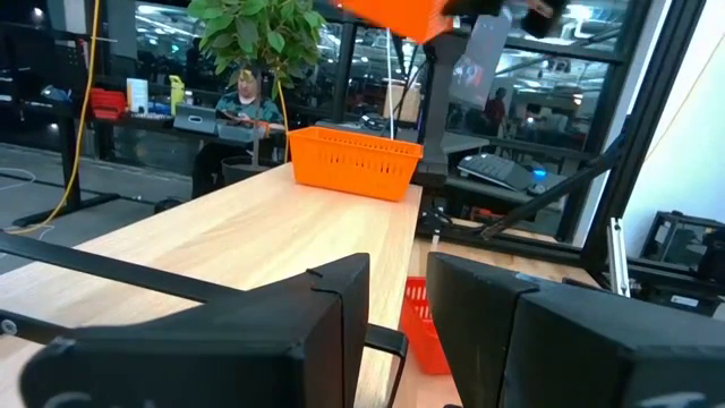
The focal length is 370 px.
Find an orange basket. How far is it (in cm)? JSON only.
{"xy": [348, 162], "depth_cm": 42.1}
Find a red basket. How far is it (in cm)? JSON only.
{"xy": [107, 100], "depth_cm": 155.1}
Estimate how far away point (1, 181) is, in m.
2.292
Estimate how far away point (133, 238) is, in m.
0.238
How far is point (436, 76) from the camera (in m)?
0.657
